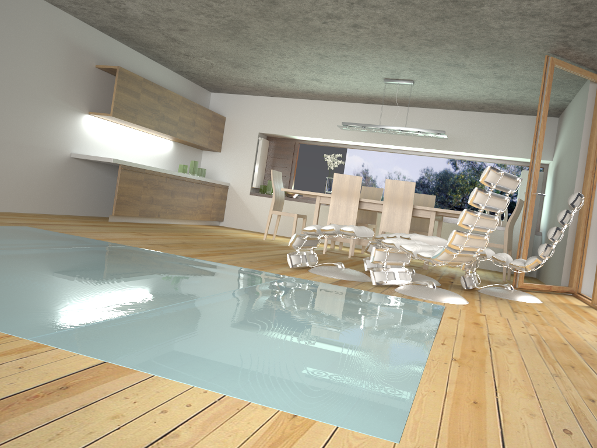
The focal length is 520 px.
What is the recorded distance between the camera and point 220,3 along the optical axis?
17.2 feet

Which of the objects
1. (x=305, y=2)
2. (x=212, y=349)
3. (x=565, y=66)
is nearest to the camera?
(x=212, y=349)

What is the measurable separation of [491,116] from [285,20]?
13.8ft

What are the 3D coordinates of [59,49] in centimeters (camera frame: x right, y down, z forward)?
(-287, -191, 621)

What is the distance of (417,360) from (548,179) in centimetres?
413

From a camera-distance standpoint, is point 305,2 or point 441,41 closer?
point 305,2

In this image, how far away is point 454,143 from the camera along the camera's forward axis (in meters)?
8.30

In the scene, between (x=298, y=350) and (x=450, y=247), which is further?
(x=450, y=247)

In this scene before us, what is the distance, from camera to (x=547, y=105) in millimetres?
5274

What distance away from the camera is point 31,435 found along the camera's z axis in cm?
98

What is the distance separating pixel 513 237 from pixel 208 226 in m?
4.82

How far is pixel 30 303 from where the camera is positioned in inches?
77.4

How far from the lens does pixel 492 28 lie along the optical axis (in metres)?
4.87

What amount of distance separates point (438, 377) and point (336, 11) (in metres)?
4.09

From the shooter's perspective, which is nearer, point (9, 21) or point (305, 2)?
point (305, 2)

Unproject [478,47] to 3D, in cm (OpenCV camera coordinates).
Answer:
(189, -168, 540)

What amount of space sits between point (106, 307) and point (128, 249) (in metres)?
2.02

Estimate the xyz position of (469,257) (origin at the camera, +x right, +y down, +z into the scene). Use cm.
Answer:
(127, 36, 384)

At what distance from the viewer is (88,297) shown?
2207mm

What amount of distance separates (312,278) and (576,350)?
72.9 inches

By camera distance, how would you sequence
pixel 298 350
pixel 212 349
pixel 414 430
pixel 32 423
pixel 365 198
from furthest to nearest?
pixel 365 198, pixel 298 350, pixel 212 349, pixel 414 430, pixel 32 423

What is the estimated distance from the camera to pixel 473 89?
6993 millimetres

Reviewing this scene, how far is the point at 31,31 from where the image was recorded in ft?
19.0
